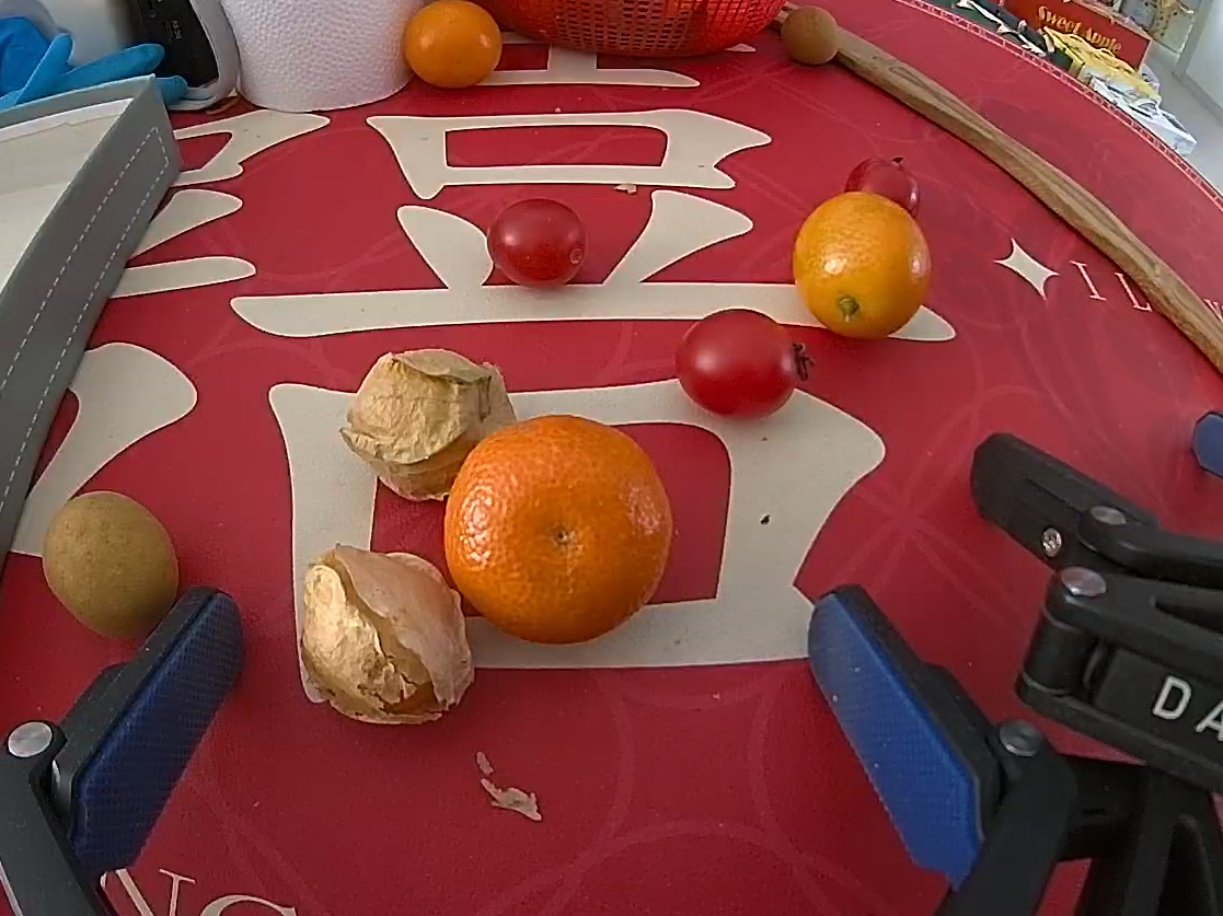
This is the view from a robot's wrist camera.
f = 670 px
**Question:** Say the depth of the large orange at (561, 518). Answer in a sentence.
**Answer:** I'd say 9.2 centimetres.

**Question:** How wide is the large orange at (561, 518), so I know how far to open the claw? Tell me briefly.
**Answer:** Roughly 3.3 centimetres.

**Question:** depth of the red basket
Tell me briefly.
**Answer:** Approximately 19.9 centimetres.

